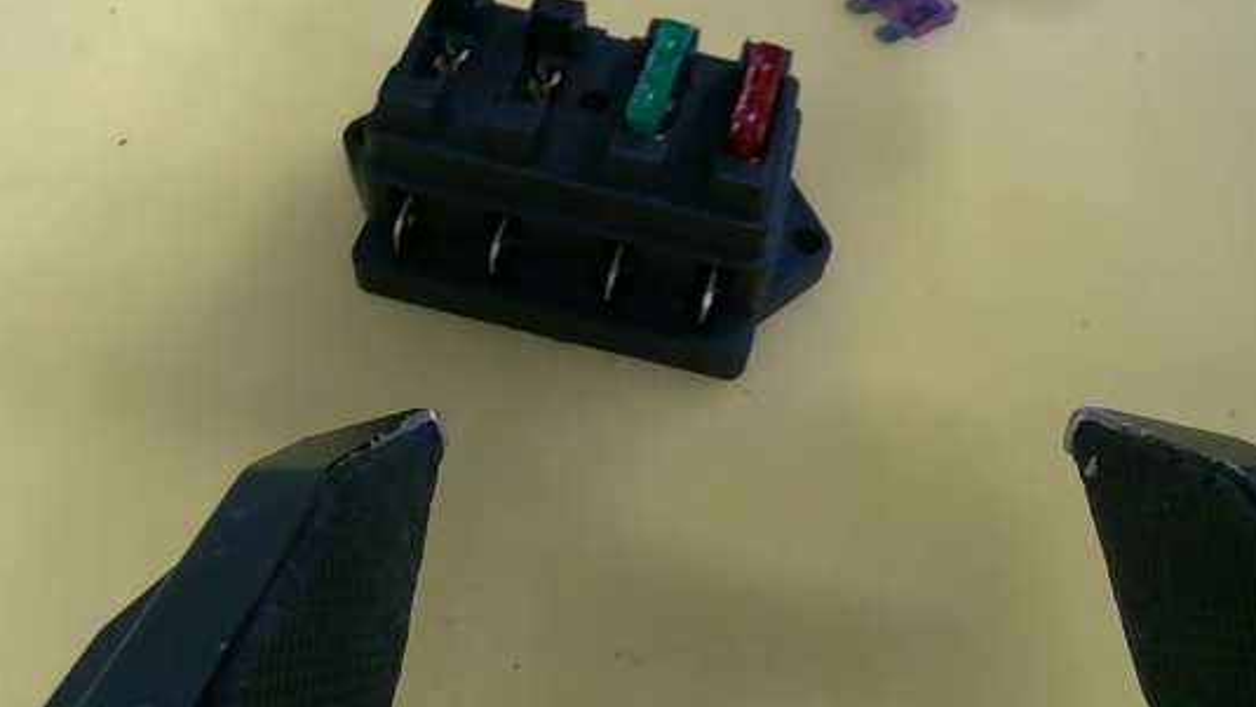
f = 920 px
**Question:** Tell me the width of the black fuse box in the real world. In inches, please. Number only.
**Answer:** 1.8

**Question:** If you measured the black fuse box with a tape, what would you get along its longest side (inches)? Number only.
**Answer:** 2.9

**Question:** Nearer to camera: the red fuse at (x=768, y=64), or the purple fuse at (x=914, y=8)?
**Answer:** red fuse

